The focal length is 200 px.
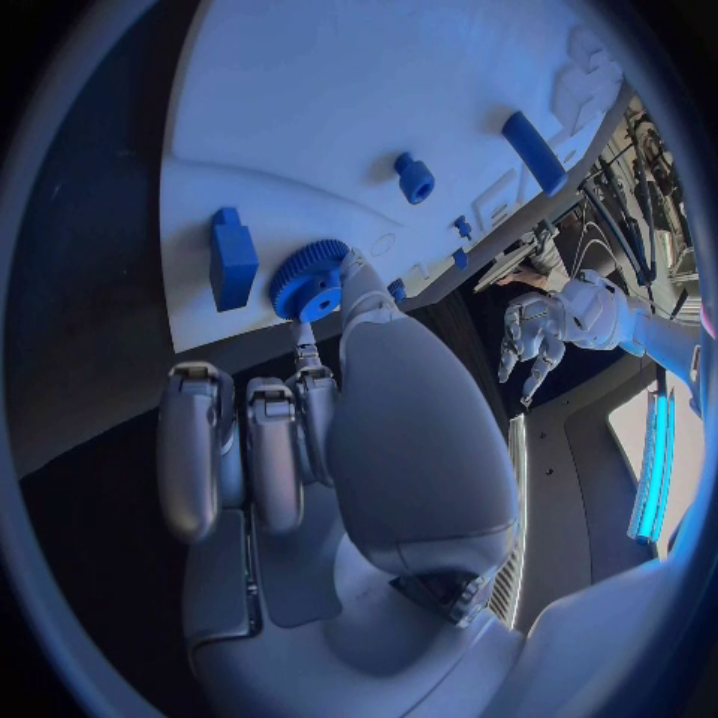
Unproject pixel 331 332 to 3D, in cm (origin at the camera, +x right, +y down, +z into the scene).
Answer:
(-3.5, -3.3, 31.6)

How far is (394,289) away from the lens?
0.243m

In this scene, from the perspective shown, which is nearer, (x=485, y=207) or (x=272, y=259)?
(x=272, y=259)

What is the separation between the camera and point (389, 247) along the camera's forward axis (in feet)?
0.523

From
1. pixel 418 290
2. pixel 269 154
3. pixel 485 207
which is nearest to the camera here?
pixel 269 154

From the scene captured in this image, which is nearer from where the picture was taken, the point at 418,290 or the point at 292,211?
the point at 292,211

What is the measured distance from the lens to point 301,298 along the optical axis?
0.118m

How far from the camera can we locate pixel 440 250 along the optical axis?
228 mm

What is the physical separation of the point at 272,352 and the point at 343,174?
0.633 ft

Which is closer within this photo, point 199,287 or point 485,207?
point 199,287

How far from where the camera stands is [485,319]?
2.146 metres

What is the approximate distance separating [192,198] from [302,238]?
6.0 centimetres

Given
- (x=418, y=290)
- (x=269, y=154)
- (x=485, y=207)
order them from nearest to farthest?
(x=269, y=154), (x=485, y=207), (x=418, y=290)

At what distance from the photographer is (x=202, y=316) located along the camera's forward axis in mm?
96

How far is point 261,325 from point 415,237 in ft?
0.480

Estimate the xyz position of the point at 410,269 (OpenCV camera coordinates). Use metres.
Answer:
(0.071, -0.088, 0.236)

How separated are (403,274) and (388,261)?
0.063 m

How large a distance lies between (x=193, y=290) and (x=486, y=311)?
2.726 m

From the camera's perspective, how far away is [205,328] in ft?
0.349

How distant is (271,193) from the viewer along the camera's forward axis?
0.210ft

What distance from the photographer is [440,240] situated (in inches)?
7.85

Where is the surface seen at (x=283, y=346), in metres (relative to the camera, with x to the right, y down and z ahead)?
(-0.084, -0.012, 0.235)
